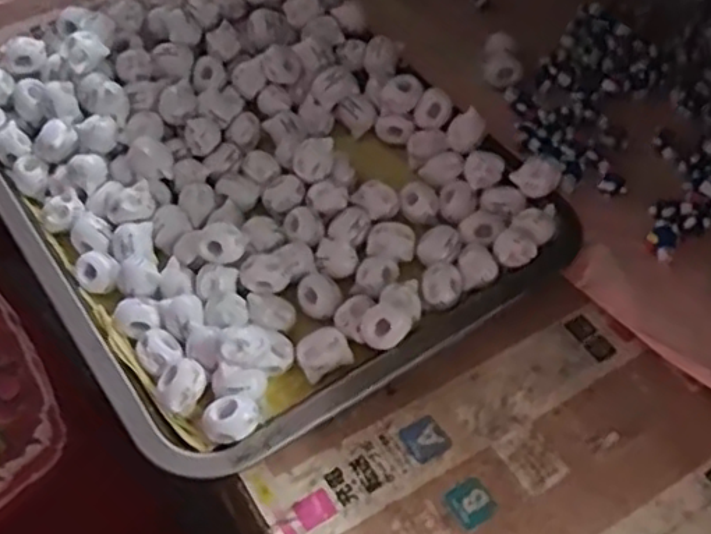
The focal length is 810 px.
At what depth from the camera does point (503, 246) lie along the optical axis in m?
0.426

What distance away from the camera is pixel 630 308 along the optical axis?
425mm

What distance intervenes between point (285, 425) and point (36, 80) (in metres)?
0.283

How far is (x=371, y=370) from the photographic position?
0.383 meters

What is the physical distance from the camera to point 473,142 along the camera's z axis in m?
0.471

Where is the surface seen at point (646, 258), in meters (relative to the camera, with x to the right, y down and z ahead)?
(0.153, -0.004, 0.440)

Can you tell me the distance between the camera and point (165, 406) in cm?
37.0

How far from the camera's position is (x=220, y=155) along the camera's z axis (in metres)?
0.475

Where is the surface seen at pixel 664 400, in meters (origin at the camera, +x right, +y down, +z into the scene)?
(0.151, 0.066, 0.408)

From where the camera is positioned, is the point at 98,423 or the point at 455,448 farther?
the point at 98,423

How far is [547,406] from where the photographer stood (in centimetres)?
40.3

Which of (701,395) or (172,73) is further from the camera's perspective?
(172,73)

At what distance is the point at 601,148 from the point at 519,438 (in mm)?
192

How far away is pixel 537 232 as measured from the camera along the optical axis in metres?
0.435

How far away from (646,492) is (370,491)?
0.413ft

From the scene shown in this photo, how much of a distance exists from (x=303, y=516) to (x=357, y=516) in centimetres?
2.4

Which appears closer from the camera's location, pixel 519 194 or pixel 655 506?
pixel 655 506

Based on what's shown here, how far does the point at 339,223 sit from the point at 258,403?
11.5 centimetres

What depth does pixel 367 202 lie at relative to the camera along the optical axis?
457 mm

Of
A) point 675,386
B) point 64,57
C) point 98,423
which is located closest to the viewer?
point 675,386

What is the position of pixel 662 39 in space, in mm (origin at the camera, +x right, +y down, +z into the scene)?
(202, -150, 550)

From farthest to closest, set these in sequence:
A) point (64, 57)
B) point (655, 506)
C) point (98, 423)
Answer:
1. point (98, 423)
2. point (64, 57)
3. point (655, 506)

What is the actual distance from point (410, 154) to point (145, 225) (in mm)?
164
